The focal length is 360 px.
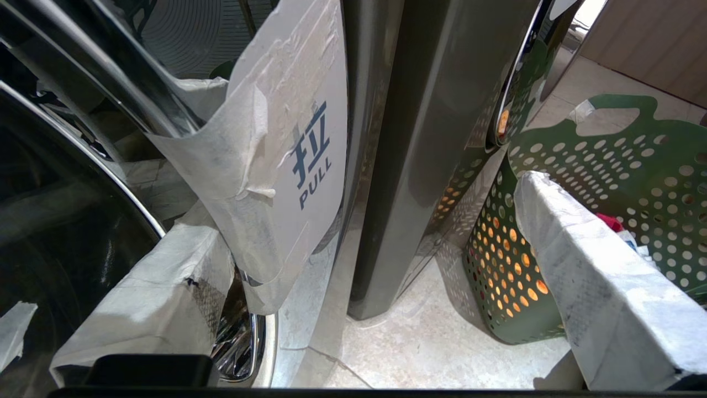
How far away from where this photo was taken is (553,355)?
26.03 inches

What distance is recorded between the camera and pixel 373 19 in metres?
0.191

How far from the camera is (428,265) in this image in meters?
0.749

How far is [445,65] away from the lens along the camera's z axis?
0.236m

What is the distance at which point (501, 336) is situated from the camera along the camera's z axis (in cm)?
65.1
